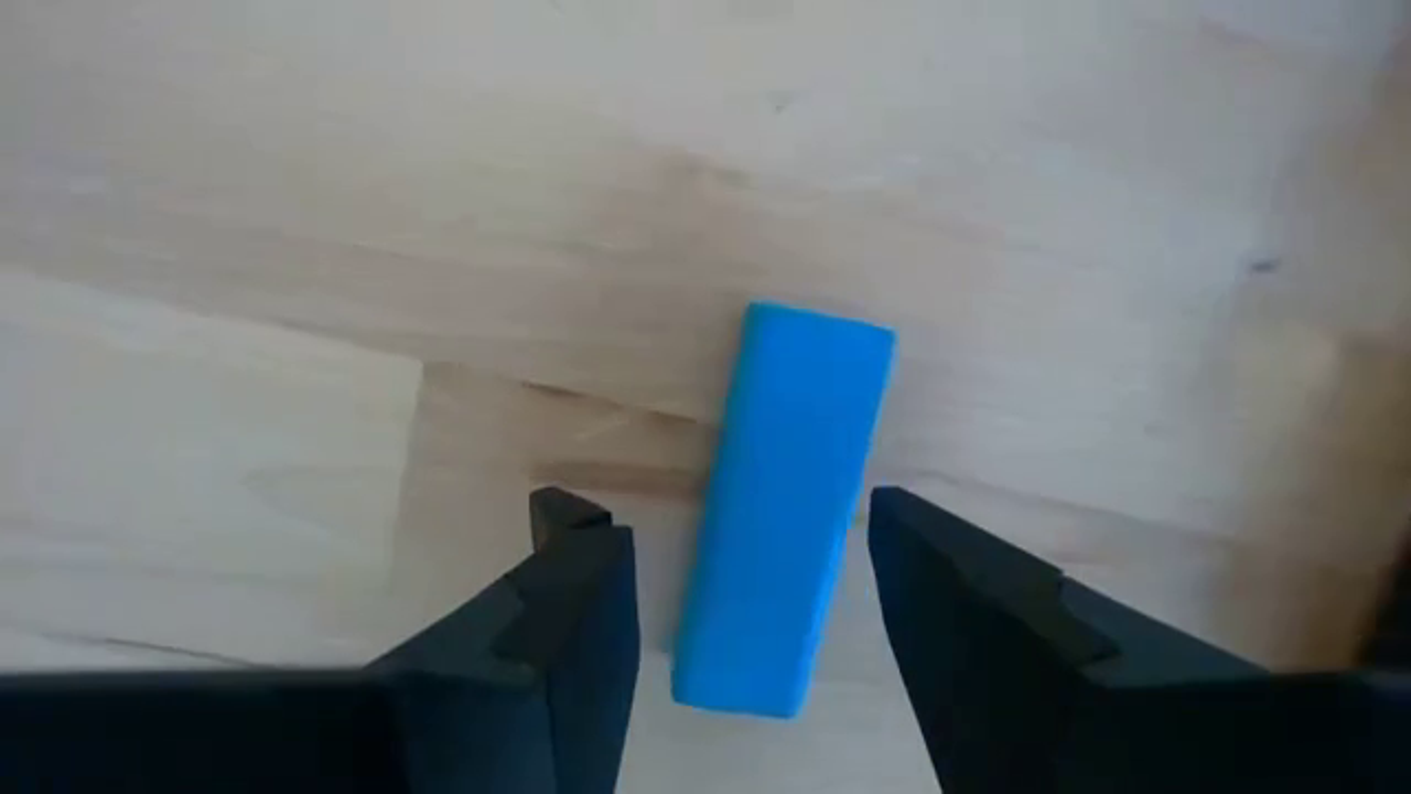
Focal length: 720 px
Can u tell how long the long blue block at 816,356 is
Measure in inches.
2.9 in

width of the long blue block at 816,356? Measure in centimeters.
2.5 cm

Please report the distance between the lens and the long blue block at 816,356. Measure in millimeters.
120 mm

